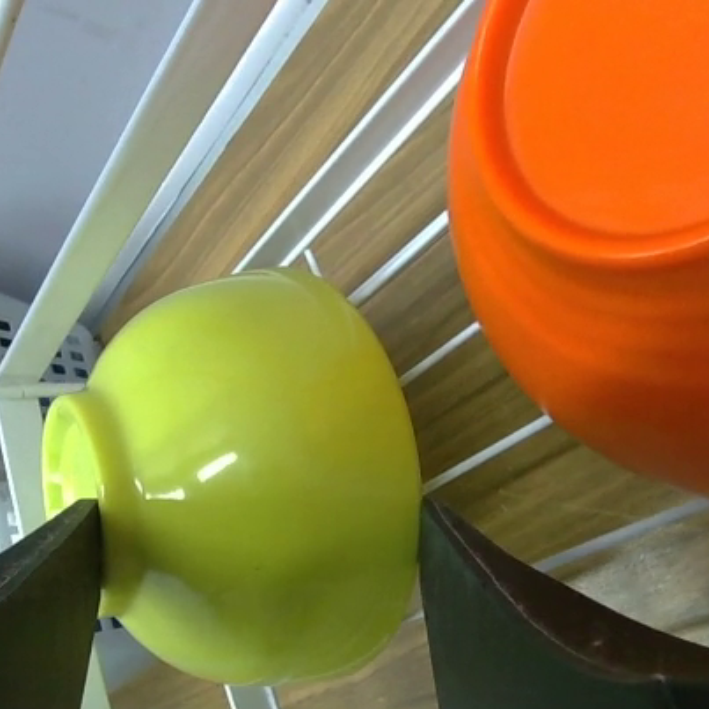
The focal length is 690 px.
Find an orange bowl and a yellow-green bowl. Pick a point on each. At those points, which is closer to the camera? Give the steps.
Orange bowl: pixel (650, 153), depth ≈ 7.3 cm
Yellow-green bowl: pixel (240, 435), depth ≈ 12.7 cm
Compare the depths: 7.3 < 12.7
Closer: orange bowl
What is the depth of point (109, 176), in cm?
15.2
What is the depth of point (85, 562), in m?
0.12
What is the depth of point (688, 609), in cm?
16.5
